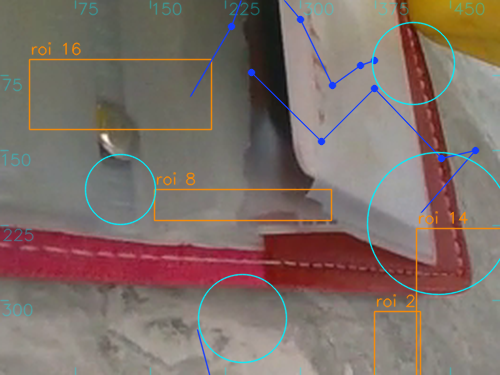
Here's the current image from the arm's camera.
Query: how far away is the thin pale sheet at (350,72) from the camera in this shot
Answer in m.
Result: roughly 0.108 meters
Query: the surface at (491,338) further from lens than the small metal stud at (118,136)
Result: yes
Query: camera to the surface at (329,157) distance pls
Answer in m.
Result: roughly 0.094 meters
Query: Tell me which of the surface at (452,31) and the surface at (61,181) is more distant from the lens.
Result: the surface at (452,31)
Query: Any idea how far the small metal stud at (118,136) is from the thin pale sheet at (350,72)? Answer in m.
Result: roughly 0.041 meters
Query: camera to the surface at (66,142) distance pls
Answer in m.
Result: roughly 0.076 meters
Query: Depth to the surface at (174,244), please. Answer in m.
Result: roughly 0.086 meters
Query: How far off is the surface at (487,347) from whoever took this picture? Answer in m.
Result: roughly 0.148 meters
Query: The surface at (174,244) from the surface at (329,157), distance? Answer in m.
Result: roughly 0.023 meters
